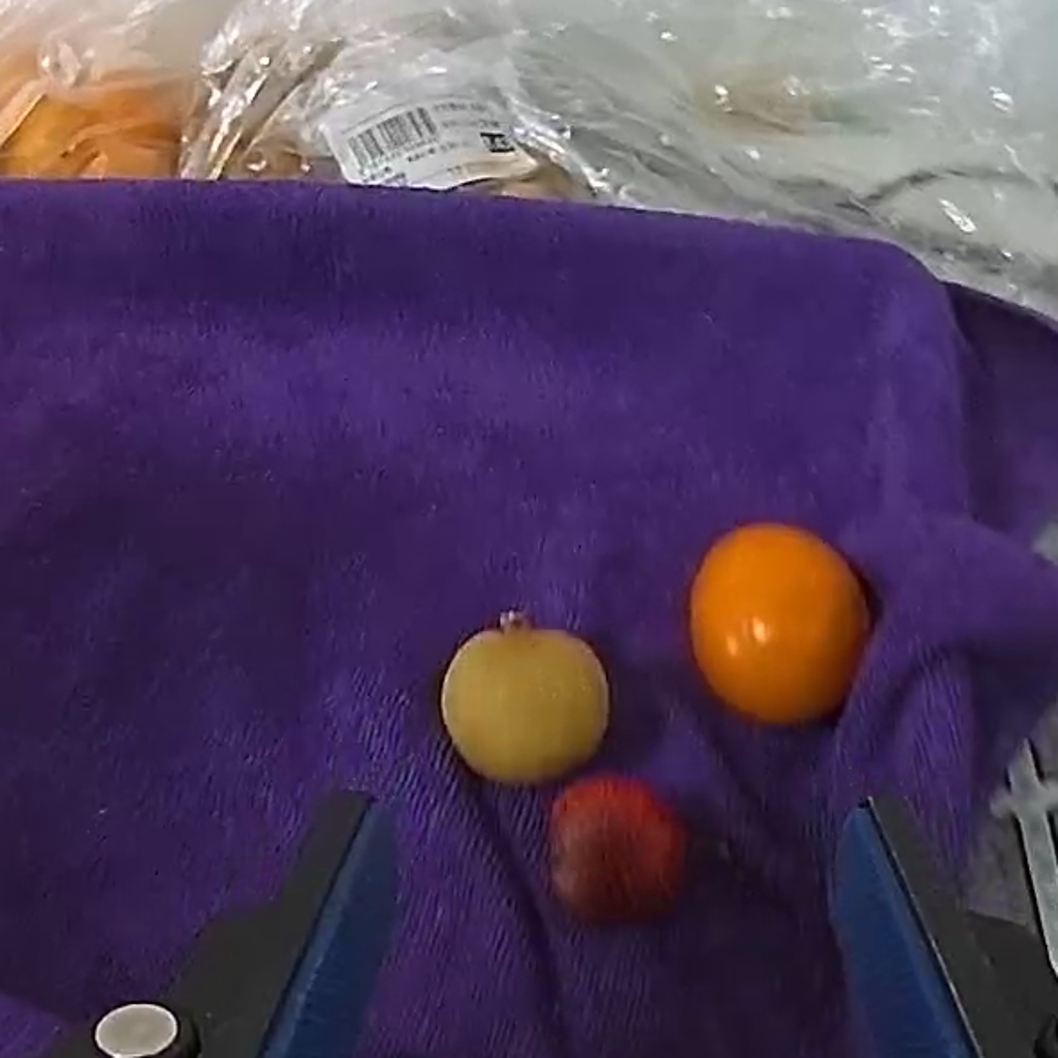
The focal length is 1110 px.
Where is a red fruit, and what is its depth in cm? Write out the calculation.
Position in the image: (619, 843)
Endpoints: (618, 775), (618, 922)
Span in the image = 922 - 775 = 147 px
Physical span ≈ 2.3 cm
Depth = focal length × physical span / span in the image = 1110 × 2.3 / 147 = 17.4 cm
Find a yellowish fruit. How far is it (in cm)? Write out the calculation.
Position in the image: (520, 698)
Endpoints: (444, 678), (605, 732)
Span in the image = √((605 - 444)² + (732 - 678)²) = 170 px
Physical span ≈ 2.8 cm
Depth = focal length × physical span / span in the image = 1110 × 2.8 / 170 = 18.3 cm
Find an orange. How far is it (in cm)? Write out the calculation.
Position in the image: (779, 617)
Endpoints: (745, 714), (806, 532)
Span in the image = √((806 - 745)² + (714 - 532)²) = 192 px
Physical span ≈ 3.3 cm
Depth = focal length × physical span / span in the image = 1110 × 3.3 / 192 = 19.1 cm
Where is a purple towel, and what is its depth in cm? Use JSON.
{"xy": [151, 488], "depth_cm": 23.0}
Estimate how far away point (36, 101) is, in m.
0.29
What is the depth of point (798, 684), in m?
0.18
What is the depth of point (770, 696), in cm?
18.3
